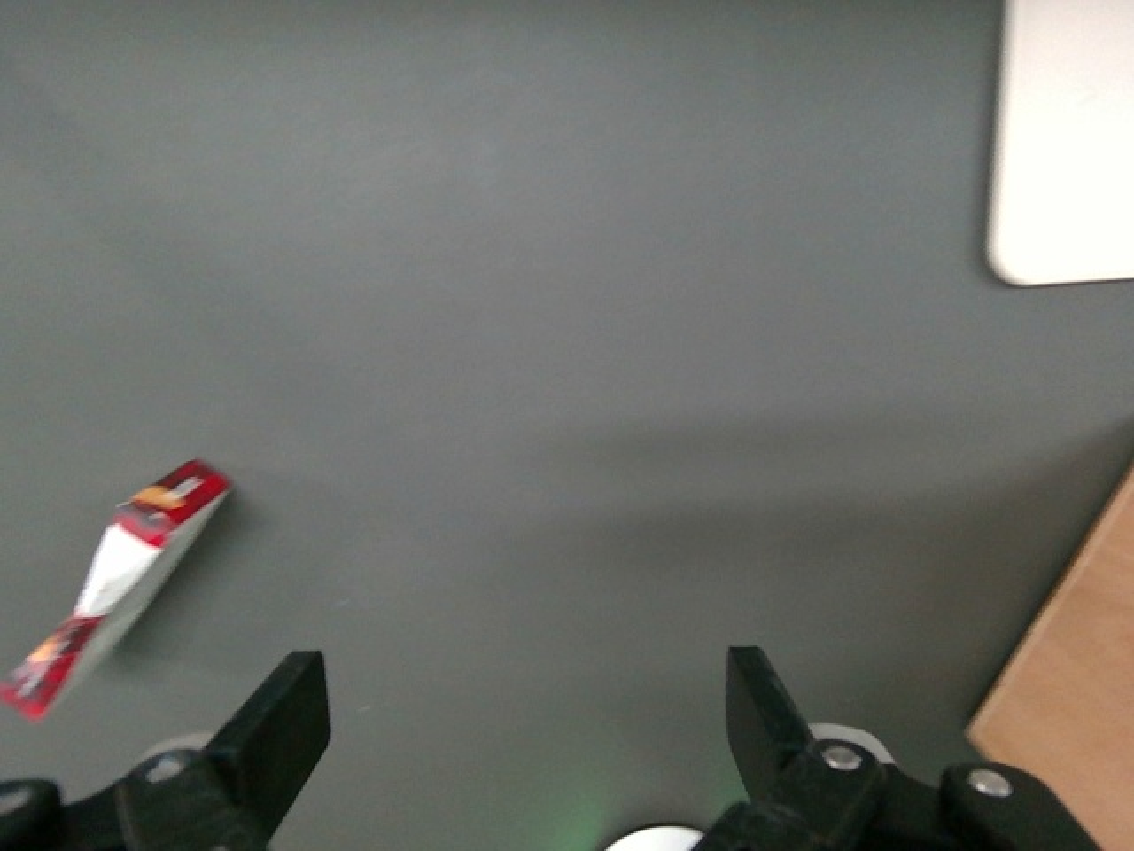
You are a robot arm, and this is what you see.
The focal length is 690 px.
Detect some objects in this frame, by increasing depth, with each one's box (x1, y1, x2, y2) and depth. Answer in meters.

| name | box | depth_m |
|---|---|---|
| red and white box | [0, 459, 230, 720] | 0.496 |
| white rectangular object | [987, 0, 1134, 285] | 0.537 |

